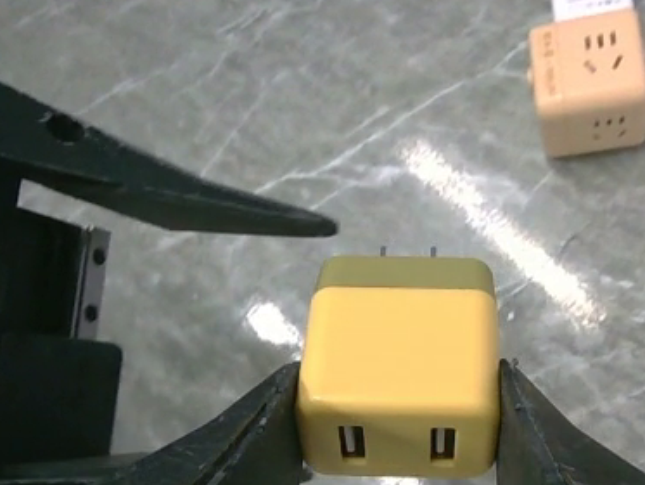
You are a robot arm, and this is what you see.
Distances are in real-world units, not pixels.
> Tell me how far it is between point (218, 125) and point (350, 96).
Estimated: 3.8 in.
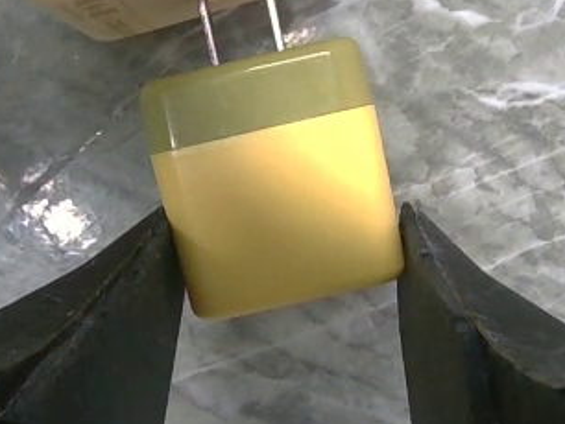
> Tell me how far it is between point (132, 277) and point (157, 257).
Estimated: 0.6 in.
